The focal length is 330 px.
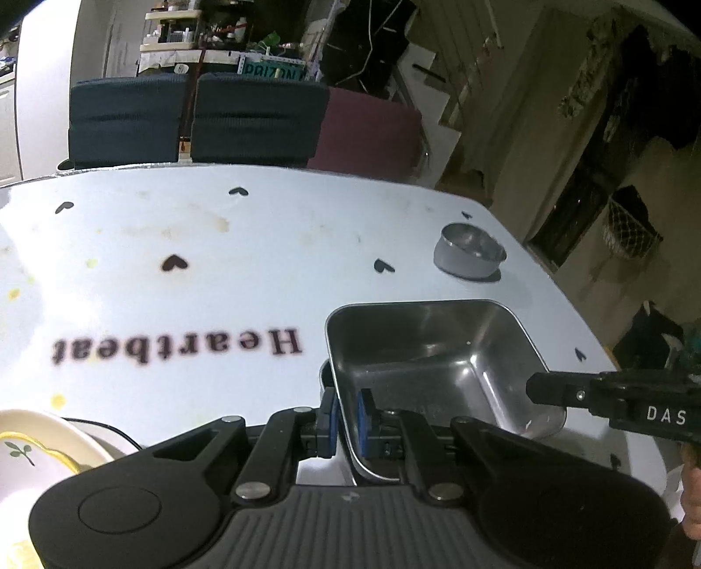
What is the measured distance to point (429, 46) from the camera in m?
1.44

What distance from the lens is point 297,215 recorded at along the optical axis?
0.40 meters

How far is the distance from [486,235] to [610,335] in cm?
203.3

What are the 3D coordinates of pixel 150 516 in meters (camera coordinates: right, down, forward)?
(-0.037, 0.036, 0.043)

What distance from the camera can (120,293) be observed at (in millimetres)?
243

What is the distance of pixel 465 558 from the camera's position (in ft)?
0.13

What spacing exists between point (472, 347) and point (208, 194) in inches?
14.47

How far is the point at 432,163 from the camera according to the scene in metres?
2.21

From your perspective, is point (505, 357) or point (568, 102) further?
point (568, 102)

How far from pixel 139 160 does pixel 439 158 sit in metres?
2.12

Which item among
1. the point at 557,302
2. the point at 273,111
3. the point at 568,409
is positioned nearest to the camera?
the point at 568,409

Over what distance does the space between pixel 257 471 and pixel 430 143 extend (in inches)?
96.80

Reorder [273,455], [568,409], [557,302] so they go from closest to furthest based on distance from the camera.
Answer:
1. [273,455]
2. [568,409]
3. [557,302]

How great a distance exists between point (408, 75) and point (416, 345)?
2.07m

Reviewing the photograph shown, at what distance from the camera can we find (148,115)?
22.92 inches

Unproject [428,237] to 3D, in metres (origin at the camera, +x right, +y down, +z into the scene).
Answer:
(0.117, -0.126, 0.469)

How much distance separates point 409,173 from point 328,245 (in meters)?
2.06

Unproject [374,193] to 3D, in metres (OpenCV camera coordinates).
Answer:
(0.041, -0.215, 0.522)

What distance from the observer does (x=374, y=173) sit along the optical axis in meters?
1.89

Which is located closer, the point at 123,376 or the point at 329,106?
the point at 123,376

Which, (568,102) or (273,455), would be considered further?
(568,102)

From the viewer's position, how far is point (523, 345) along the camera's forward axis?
20.1 centimetres

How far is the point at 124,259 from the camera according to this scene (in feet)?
0.88
